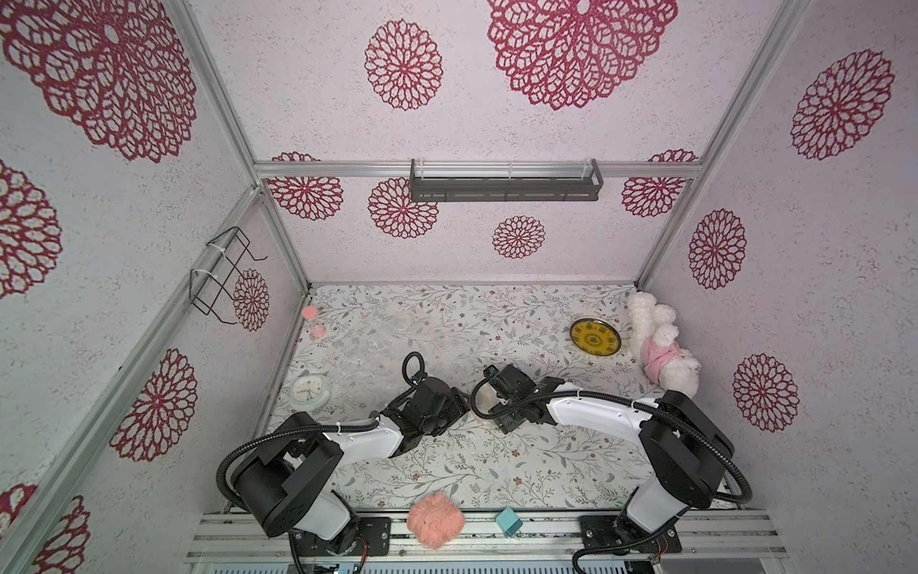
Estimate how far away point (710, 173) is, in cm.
94.1
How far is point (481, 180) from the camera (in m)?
0.95
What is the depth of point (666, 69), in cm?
79.1
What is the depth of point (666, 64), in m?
0.78
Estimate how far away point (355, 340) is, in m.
1.09
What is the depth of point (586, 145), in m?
0.91
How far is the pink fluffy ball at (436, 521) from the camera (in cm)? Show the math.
Actual size ≈ 11.7 cm
Edges: (408, 521), (464, 521)
Apparent size = 464 - 408 = 56 px
Focal length ≈ 360 px
Depth = focal length · actual size / apparent size = 360 · 11.7 / 56 = 75.2 cm
